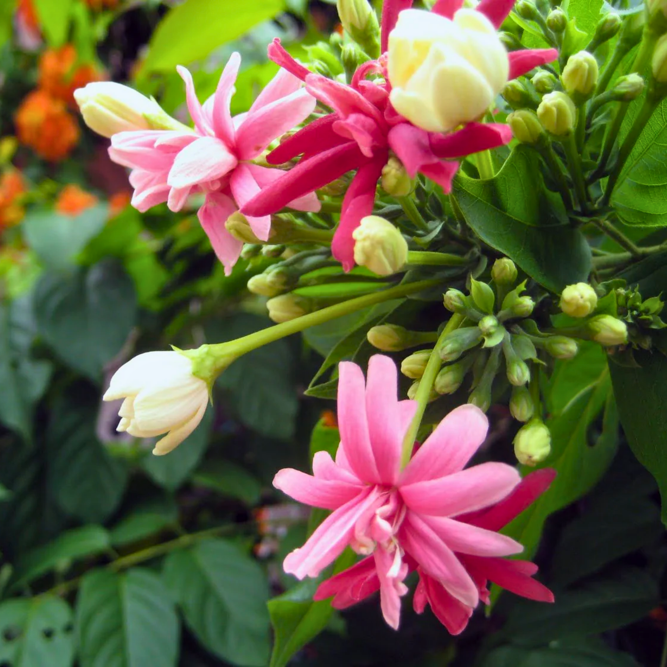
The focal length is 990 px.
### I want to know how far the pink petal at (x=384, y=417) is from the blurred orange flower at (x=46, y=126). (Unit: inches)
distance from the pink petal at (x=384, y=417) to the blurred orange flower at (x=46, y=126) is roughly 18.1 inches

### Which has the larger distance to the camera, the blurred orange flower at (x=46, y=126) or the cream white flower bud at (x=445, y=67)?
From the camera's viewpoint, the farther of the blurred orange flower at (x=46, y=126) and the cream white flower bud at (x=445, y=67) is the blurred orange flower.

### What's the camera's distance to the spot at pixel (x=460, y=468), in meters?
From where the picture was taken, the spot at pixel (x=460, y=468) is about 0.148 meters away.

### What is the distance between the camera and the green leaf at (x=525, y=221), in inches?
Seen from the camera, the green leaf at (x=525, y=221) lies at a depth of 6.7 inches.

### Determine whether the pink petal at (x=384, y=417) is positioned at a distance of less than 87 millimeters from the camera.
No.

